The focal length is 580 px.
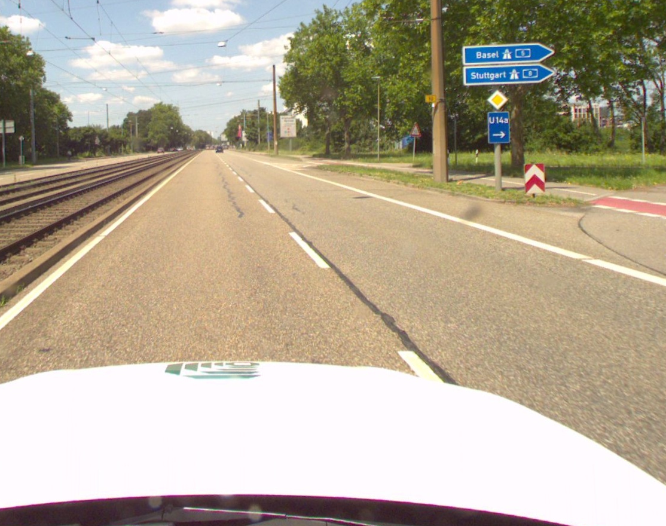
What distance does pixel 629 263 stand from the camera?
27.4 ft

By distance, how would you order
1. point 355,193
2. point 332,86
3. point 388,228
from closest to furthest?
1. point 388,228
2. point 355,193
3. point 332,86

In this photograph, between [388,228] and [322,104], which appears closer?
[388,228]

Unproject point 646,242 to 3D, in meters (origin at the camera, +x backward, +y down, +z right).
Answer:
(-9.92, -0.42, 4.45)

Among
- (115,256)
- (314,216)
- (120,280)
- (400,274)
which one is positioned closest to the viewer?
(120,280)

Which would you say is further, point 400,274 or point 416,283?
point 400,274

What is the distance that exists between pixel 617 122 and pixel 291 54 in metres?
31.5

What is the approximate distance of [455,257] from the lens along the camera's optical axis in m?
8.35

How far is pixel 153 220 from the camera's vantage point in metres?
11.6

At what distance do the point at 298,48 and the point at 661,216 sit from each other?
140 ft

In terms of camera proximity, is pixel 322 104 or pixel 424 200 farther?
pixel 322 104

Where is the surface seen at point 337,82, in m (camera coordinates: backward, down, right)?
(-51.31, -15.82, 0.29)

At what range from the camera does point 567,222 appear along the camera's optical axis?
1223cm

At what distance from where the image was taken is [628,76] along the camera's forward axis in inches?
950

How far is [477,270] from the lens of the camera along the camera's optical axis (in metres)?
7.64

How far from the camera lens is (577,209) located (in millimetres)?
14578

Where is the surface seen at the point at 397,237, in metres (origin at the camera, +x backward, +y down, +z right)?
(-10.03, -0.44, 0.96)

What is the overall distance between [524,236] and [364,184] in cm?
1266

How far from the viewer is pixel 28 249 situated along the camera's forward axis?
858 centimetres

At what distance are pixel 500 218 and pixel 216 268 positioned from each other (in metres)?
7.28

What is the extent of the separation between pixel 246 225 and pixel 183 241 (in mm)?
2055

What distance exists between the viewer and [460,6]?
22.5m

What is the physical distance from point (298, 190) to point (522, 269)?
40.3ft
